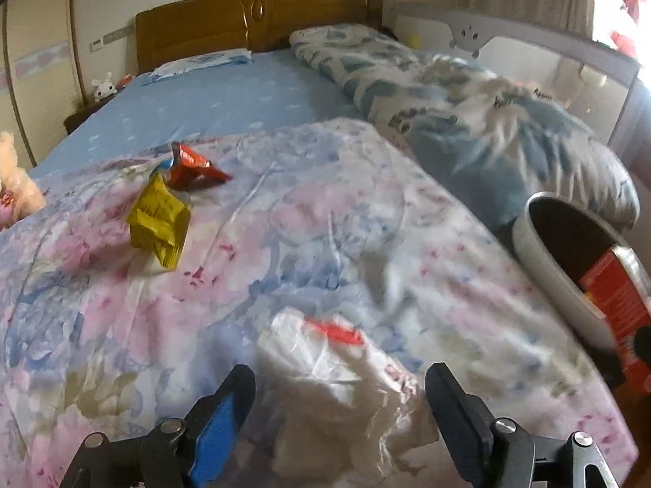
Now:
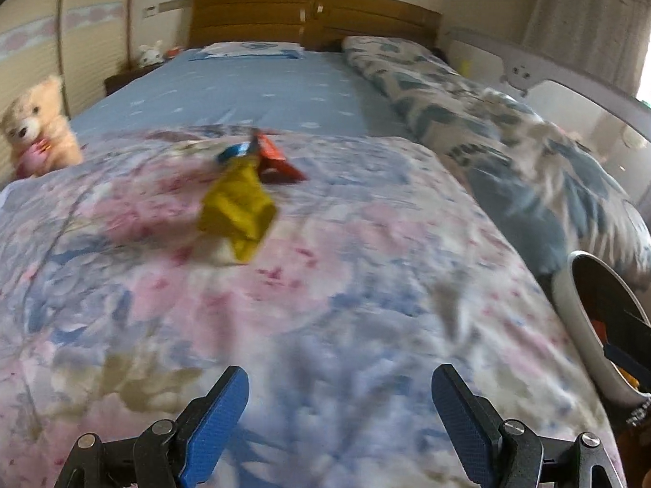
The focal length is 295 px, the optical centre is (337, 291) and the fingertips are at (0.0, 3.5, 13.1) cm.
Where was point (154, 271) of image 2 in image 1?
[99, 292]
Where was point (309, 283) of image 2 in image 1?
[228, 276]
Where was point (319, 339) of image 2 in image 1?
[236, 328]
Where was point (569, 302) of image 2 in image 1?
[529, 246]
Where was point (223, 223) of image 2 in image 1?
[148, 236]
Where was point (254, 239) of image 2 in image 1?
[173, 245]
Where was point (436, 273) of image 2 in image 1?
[362, 241]
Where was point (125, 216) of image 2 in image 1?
[78, 249]
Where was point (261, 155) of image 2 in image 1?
[182, 165]
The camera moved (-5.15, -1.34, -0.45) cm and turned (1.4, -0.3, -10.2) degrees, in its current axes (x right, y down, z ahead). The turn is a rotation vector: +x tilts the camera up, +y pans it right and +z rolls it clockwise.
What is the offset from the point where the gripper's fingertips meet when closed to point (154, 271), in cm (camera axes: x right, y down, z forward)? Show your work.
In image 1: (99, 292)
Lens distortion: too large to triangulate
Depth by eye ≈ 18.1 cm
Right of the camera ≈ -13.1 cm
Down from the camera ≈ -1.5 cm
Offset = (right, down, depth) - fingertips = (-13.1, -1.5, 18.1) - (0.0, 3.5, 13.1) = (-13.1, -5.0, 5.0) cm
If I closed now, would that point be between the fingertips? no
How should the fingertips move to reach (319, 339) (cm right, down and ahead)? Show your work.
In image 1: (236, 328)
Lens distortion: small
Corrected for the turn = (236, 328) rotated by (-1.4, 0.3, 10.2) degrees = (232, 317)
Parallax in x = 232 - 319 = -87 px
Pixels from centre = 232 - 337 = -105 px
Depth = (focal length * move right - pixels from centre * move ahead) / parallax = (295 * (-5.15) - (-105) * (-0.45)) / (-87) = (-1519.25 - 47.25) / (-87) = -1566.5 / (-87) = 18.0 cm
Right of the camera = (x - centre x) * depth / focal length = (319 - 337) * 18.0 / 295 = -1.1 cm
Down from the camera = (y - centre y) * depth / focal length = (339 - 291) * 18.0 / 295 = 2.9 cm
Offset = (right, down, depth) - fingertips = (-1.1, 2.9, 18.0) - (0.0, 3.5, 13.1) = (-1.1, -0.6, 4.9) cm
If I closed now, would that point be between the fingertips? no
